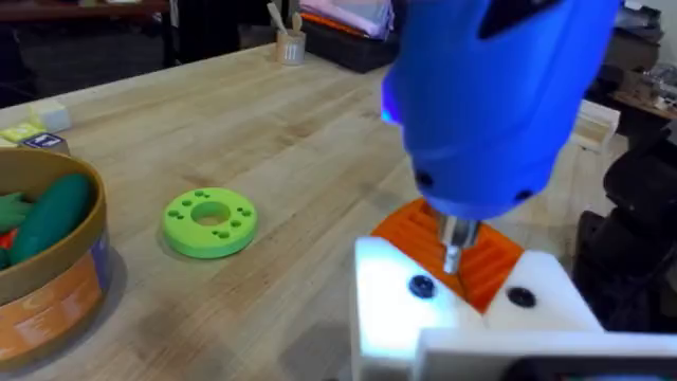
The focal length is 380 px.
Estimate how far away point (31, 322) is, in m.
0.232
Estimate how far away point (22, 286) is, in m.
0.214
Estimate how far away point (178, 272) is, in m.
0.342
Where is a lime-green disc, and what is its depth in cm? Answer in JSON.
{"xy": [209, 217], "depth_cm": 39.7}
